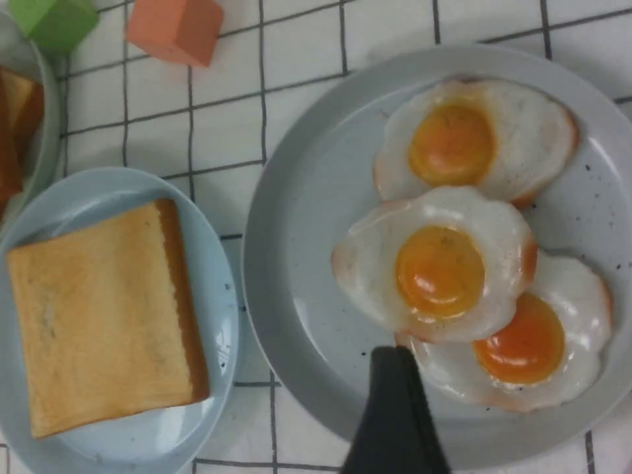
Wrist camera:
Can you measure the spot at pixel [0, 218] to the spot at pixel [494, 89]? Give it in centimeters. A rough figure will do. 32
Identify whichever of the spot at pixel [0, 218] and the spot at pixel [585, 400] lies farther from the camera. spot at pixel [0, 218]
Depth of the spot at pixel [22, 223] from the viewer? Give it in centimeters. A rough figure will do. 37
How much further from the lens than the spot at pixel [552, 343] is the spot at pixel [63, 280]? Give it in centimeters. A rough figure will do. 10
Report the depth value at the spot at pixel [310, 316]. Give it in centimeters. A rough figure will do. 30
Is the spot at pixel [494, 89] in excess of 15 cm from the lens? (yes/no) yes
